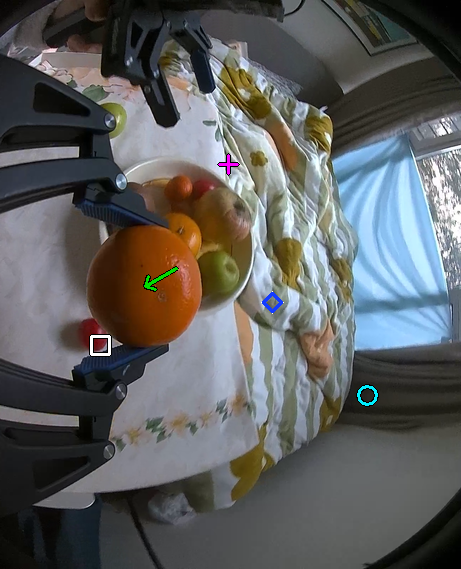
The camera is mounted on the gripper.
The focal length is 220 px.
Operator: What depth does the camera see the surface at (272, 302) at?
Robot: 539mm
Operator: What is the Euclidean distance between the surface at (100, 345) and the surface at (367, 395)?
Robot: 1355mm
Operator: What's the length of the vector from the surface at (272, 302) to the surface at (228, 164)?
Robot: 442mm
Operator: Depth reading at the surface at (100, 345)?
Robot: 179mm
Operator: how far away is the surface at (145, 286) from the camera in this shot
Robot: 82mm
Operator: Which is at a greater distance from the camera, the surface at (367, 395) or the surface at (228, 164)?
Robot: the surface at (367, 395)
